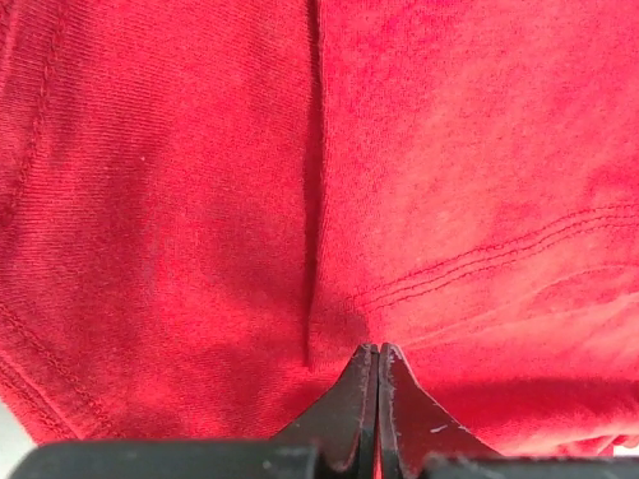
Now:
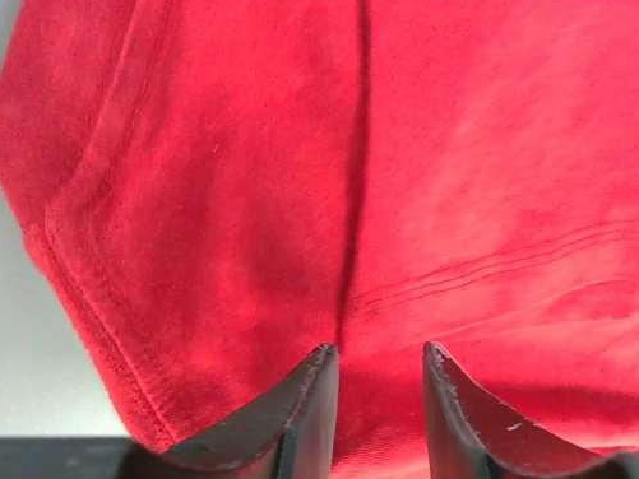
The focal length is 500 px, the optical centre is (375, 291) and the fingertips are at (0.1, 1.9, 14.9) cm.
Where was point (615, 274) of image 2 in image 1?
[600, 262]
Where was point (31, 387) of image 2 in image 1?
out of view
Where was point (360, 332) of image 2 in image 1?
[328, 346]
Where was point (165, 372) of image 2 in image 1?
[104, 414]
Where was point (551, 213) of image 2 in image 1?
[532, 204]
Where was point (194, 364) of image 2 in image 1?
[140, 401]
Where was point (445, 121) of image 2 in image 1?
[413, 113]
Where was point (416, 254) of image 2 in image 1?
[386, 259]
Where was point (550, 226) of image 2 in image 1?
[531, 217]
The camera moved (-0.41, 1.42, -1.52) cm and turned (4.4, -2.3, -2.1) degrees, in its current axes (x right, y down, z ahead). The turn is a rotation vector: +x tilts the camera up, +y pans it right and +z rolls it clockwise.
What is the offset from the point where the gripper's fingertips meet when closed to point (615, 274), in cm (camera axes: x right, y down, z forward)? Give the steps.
Same point in image 1: (600, 262)
Lens distortion: small
Corrected for the turn = (600, 262) rotated by (-4.4, 2.3, 2.1) degrees = (625, 309)
Parallax in y = 309 - 274 = 35 px
Pixels from centre = 309 - 291 = 18 px
Depth = (focal length × move down - pixels from centre × move ahead) / parallax = (500 × 1.42 - 18 × (-1.52)) / 35 = (710 - (-27.36)) / 35 = 737.36 / 35 = 21.1 cm
Right of the camera = (x - centre x) × depth / focal length = (615 - 375) × 21.1 / 500 = 10.1 cm
Down from the camera = (y - centre y) × depth / focal length = (274 - 291) × 21.1 / 500 = -0.7 cm
Offset = (right, down, depth) - fingertips = (10.1, -0.7, 21.1) - (0.1, 1.9, 14.9) = (10.0, -2.6, 6.2) cm
Between the fingers? no
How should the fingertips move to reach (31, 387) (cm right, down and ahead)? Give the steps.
Same point in image 1: out of view, so can't triangulate
Estimated depth ≈ 13.6 cm
Right of the camera ≈ -9.5 cm
Down from the camera ≈ 2.7 cm
Offset = (right, down, depth) - fingertips = (-9.5, 2.7, 13.6) - (0.1, 1.9, 14.9) = (-9.6, 0.8, -1.3) cm
Between the fingers? no
